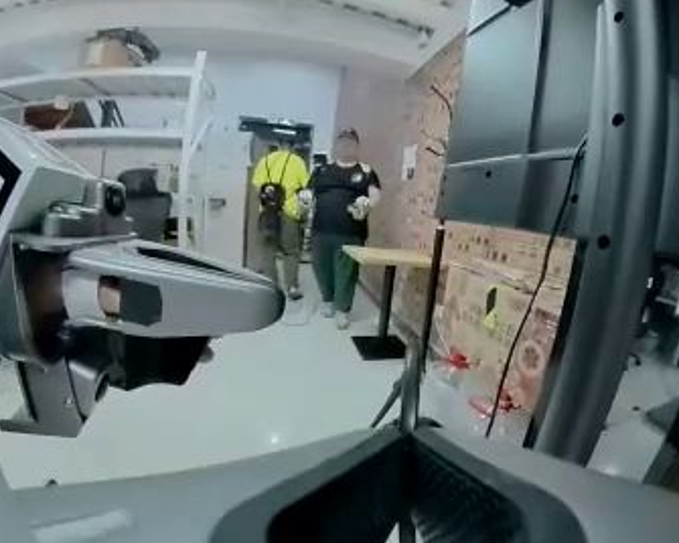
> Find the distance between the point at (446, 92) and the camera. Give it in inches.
80.2in
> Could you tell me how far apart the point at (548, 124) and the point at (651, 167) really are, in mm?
170mm
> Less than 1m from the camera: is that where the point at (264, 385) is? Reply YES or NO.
NO
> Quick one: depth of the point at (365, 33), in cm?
257.9cm
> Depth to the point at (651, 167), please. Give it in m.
0.184m
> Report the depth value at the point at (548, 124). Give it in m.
0.323m
